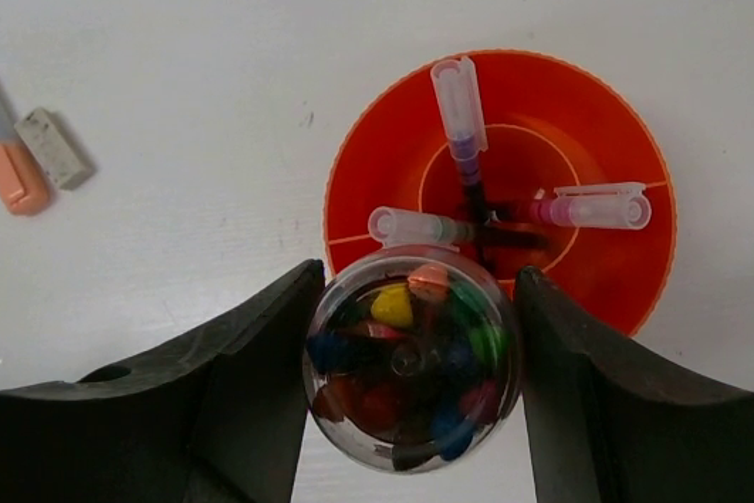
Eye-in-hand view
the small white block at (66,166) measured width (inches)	0.8
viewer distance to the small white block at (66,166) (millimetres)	340
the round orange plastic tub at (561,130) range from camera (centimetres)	26.5
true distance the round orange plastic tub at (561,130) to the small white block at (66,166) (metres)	0.298
